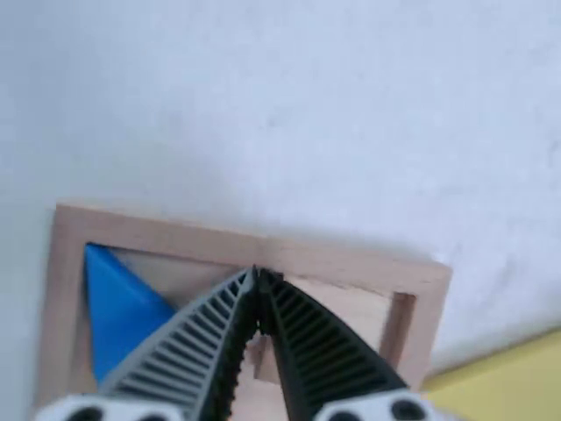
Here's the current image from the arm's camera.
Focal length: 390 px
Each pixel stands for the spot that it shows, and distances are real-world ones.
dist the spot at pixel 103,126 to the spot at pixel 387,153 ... 8.5 centimeters
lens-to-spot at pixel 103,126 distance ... 11.6 centimeters
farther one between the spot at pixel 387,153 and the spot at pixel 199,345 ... the spot at pixel 387,153
